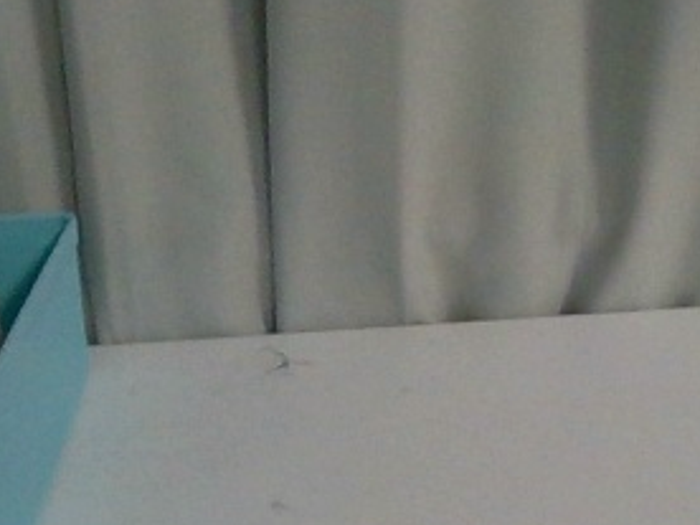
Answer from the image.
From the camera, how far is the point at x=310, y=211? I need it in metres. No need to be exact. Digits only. 0.63
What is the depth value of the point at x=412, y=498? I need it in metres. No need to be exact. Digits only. 0.52
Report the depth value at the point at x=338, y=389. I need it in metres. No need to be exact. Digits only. 0.62
